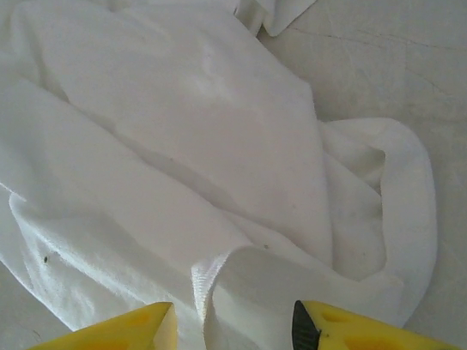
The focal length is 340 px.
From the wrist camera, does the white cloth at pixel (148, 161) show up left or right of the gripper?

Left, as far as I can tell.

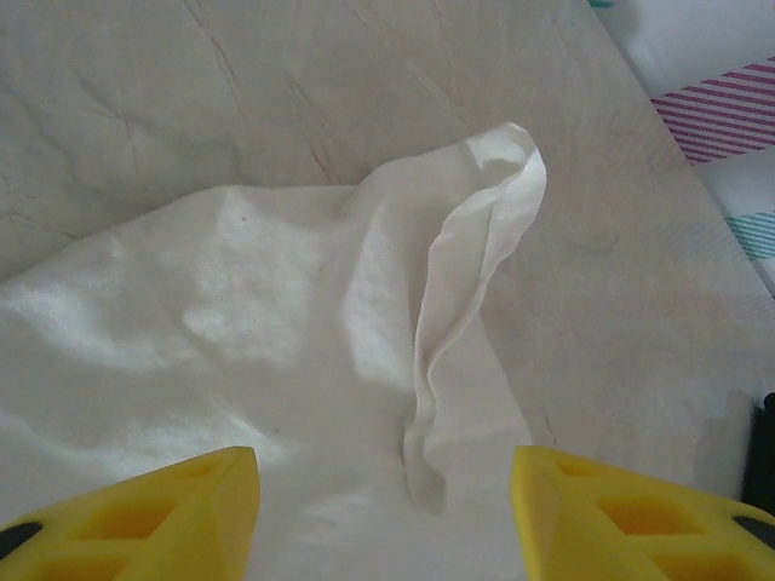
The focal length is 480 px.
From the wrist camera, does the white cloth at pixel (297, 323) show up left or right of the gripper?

Left, as far as I can tell.

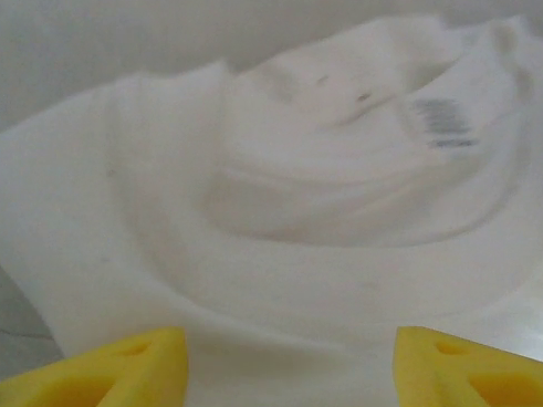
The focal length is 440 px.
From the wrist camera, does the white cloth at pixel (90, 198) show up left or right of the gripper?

Left, as far as I can tell.

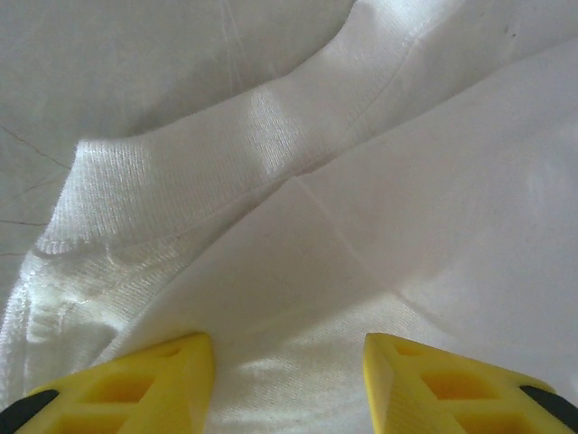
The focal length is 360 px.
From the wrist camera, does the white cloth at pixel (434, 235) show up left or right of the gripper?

Right, as far as I can tell.

